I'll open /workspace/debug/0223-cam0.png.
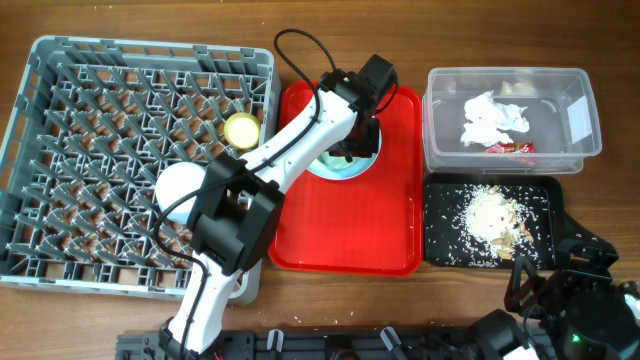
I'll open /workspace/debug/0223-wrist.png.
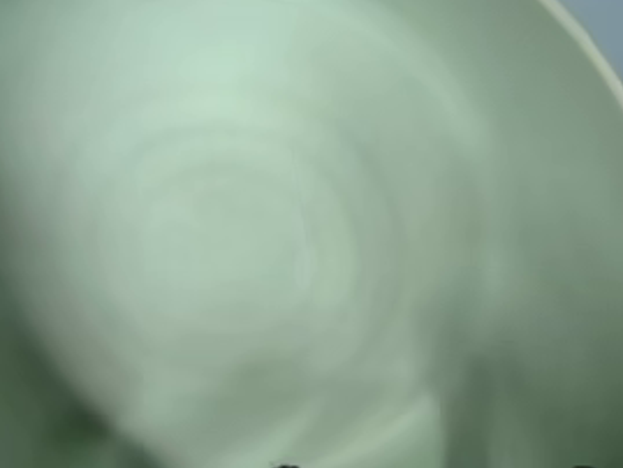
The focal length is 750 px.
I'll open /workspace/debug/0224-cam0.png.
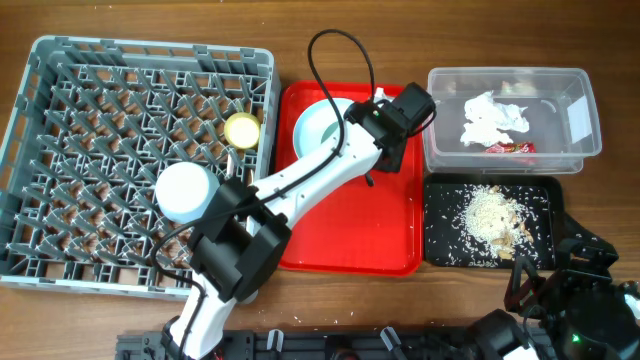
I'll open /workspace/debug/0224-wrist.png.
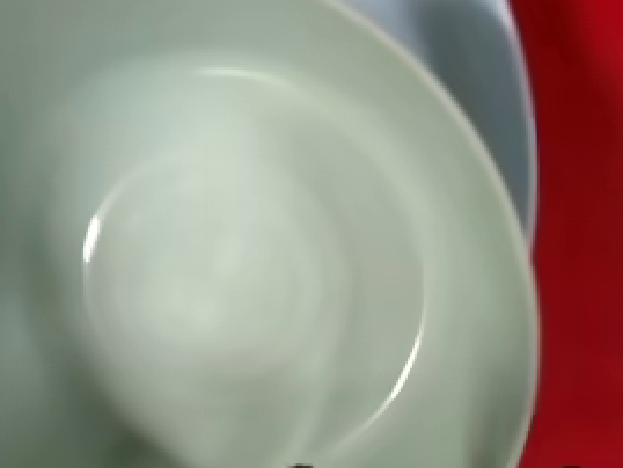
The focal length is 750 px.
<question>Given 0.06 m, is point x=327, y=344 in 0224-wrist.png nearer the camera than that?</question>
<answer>No.</answer>
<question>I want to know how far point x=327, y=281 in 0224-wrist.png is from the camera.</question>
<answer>Approximately 0.153 m.</answer>
